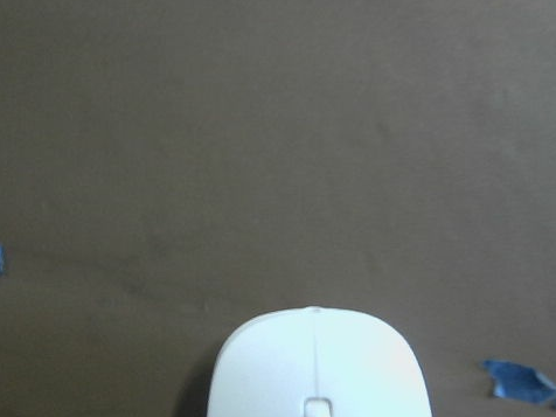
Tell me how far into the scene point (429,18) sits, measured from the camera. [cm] 15.5 centimetres or so.
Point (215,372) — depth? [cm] I'd estimate 14.5 centimetres.
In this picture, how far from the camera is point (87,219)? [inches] 6.3 inches, roughly.
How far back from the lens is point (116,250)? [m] 0.160 metres, roughly.
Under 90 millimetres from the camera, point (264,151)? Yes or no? no
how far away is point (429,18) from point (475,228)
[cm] Somewhere around 6.2 centimetres.
